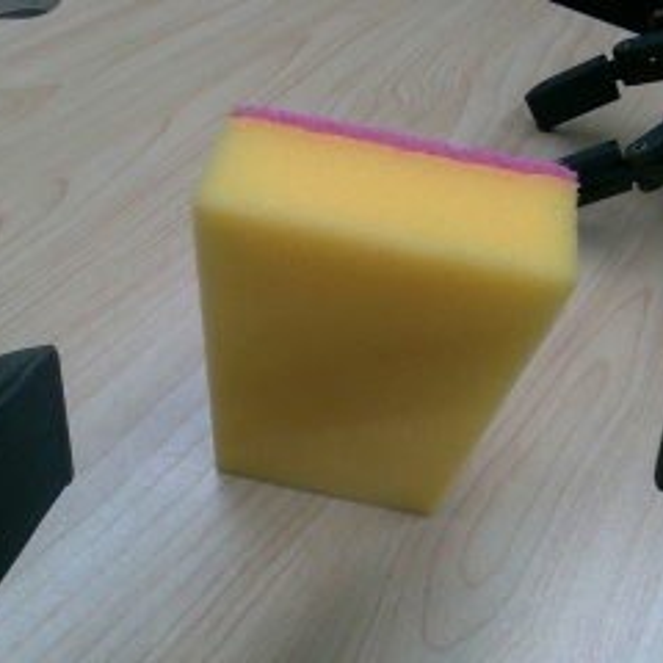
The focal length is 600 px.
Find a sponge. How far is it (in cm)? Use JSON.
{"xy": [388, 241], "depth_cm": 10.4}
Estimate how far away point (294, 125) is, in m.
0.117
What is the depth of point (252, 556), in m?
0.175
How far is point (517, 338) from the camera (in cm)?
11.4
